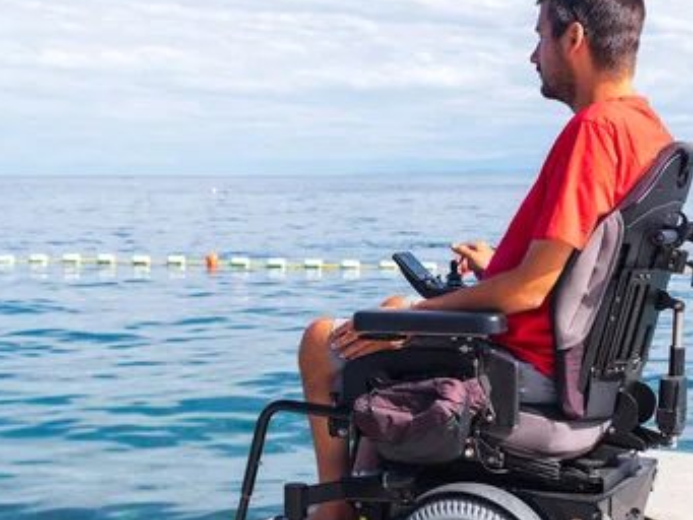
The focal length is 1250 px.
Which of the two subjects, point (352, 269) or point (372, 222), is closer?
point (352, 269)

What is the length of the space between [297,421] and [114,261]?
54.8 feet

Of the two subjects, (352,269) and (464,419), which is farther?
(352,269)

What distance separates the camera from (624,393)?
371cm

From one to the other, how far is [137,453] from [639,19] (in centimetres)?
606

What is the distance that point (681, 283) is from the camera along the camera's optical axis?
22.9m

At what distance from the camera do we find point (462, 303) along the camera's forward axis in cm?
355

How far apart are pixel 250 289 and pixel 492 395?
1816 cm

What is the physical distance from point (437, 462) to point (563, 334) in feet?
1.66

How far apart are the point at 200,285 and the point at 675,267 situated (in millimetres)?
18696

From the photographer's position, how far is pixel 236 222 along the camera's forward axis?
4781 cm

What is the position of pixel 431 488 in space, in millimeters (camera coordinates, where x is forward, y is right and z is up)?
(3666, 252, -674)

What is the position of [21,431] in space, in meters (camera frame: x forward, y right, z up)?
(9.52, -2.47, -1.31)

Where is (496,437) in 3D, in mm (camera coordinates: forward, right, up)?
(3519, 426, -503)

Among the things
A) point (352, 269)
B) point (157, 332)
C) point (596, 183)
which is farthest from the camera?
point (352, 269)

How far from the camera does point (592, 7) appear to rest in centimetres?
359

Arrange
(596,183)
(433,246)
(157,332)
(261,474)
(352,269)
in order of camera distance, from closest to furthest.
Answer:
1. (596,183)
2. (261,474)
3. (157,332)
4. (352,269)
5. (433,246)

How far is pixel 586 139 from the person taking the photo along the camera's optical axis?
3.44m

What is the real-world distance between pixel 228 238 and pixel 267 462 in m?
28.7

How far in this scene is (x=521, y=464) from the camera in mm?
3577

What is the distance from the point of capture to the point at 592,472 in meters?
3.61

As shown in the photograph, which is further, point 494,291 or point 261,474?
point 261,474

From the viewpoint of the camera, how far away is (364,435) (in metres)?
3.66
